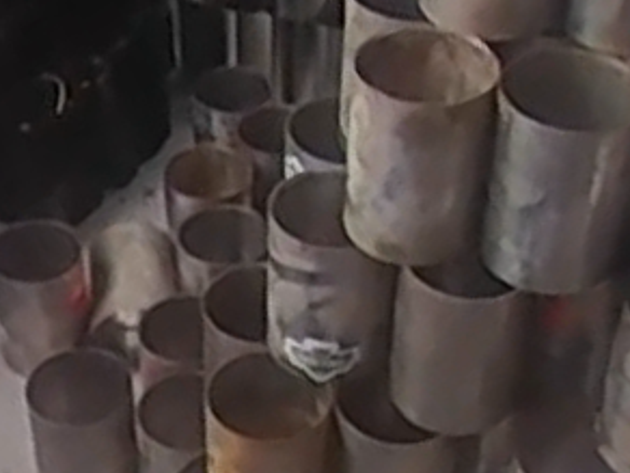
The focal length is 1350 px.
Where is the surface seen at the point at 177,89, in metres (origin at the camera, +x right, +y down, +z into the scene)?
(-0.163, -0.174, 1.601)

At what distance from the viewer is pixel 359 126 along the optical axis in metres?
0.85

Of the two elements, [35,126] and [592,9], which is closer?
[592,9]

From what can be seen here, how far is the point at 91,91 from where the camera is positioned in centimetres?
149.1

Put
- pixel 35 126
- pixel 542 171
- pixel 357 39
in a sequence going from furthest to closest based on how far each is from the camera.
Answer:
pixel 35 126 → pixel 357 39 → pixel 542 171

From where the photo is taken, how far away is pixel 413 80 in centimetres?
90.5

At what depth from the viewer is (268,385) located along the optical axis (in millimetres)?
1008

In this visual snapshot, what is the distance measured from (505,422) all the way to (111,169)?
705mm

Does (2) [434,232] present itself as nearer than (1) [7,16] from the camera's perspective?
Yes

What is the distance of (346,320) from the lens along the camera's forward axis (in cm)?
96.0

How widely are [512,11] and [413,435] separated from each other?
1.007 ft

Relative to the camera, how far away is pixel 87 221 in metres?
1.53

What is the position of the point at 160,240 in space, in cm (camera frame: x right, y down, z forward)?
(-15.4, 0.4, 134.9)

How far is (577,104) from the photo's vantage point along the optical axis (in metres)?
0.87

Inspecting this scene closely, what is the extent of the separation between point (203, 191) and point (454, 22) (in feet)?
1.89

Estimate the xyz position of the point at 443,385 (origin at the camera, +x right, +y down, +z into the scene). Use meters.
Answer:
(0.089, 0.104, 0.948)

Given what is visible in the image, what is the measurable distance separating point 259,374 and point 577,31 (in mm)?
340

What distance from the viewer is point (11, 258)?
1.27m

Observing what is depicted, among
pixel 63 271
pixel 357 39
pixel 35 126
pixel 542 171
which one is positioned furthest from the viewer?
pixel 35 126

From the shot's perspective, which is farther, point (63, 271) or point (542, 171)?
point (63, 271)

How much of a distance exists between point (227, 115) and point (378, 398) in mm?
621

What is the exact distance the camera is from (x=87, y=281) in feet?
4.33

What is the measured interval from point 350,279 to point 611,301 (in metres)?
0.17
